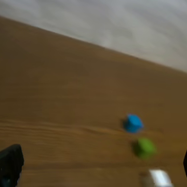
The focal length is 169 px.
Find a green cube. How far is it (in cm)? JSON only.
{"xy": [145, 148], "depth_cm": 31.3}
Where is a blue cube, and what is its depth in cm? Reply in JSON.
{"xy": [132, 123], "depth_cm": 35.4}
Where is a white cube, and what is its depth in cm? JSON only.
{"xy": [161, 178], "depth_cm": 28.1}
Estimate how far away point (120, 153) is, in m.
0.32
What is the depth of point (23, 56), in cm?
41.1
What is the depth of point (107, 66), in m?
0.55
